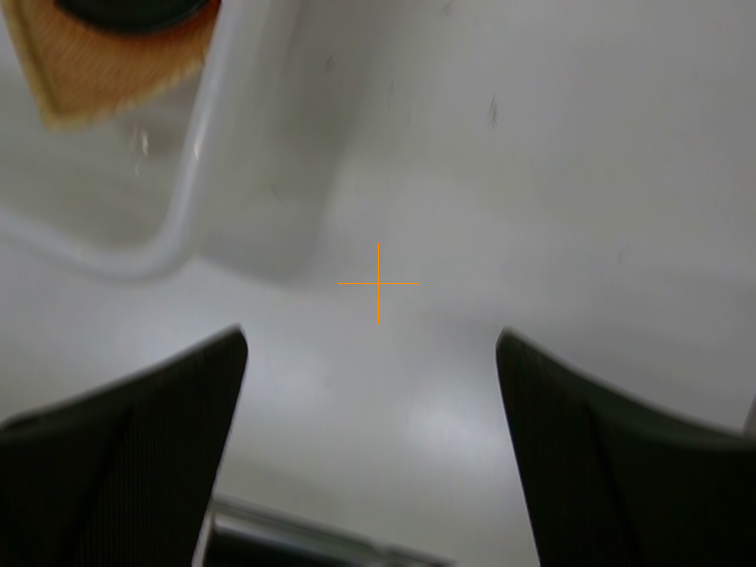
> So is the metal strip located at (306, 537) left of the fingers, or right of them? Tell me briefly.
Left, as far as I can tell.
